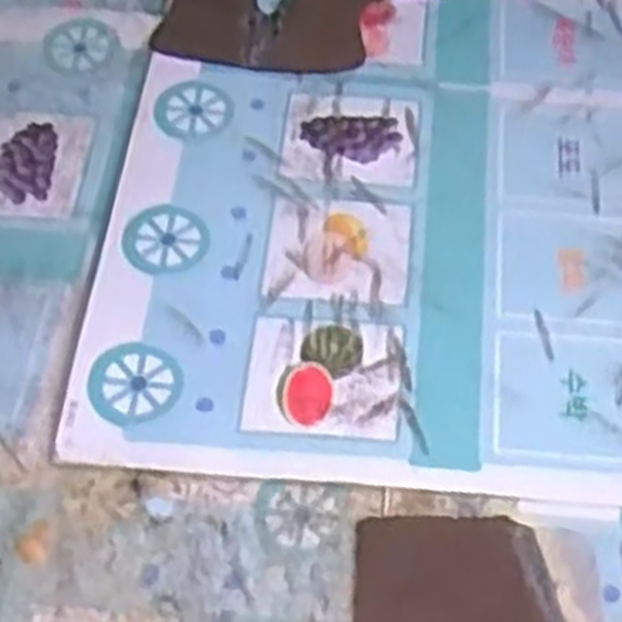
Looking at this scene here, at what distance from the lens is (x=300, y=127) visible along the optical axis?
0.555 meters

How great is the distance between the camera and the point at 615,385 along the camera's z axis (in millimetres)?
461

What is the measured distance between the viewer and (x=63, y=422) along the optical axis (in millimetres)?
457

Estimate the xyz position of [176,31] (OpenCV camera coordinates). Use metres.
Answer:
(-0.072, -0.150, 0.602)

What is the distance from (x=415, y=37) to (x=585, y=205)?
0.145 metres

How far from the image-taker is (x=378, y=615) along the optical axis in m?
0.405

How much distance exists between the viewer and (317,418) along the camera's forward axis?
454 millimetres

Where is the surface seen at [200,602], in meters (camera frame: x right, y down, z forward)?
(-0.043, 0.114, 0.412)

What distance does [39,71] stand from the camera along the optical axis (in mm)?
593

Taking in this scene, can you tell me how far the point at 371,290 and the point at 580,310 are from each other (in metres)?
0.097

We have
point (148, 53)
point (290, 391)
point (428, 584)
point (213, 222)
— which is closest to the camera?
point (428, 584)

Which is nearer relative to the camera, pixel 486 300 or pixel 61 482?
pixel 61 482

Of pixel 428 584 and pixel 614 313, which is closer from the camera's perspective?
pixel 428 584

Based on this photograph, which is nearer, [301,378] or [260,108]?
[301,378]

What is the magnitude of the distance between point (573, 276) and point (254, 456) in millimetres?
173

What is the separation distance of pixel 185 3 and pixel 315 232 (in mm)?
181

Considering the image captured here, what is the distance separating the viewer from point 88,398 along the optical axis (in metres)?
0.462

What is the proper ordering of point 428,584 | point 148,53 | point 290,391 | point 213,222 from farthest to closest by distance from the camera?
1. point 148,53
2. point 213,222
3. point 290,391
4. point 428,584

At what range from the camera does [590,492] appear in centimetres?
43.4

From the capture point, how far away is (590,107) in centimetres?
56.2

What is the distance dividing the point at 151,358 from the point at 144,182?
0.345 ft

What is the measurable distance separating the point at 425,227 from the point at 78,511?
20.8cm

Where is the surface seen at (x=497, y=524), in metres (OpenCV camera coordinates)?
(0.075, 0.086, 0.421)
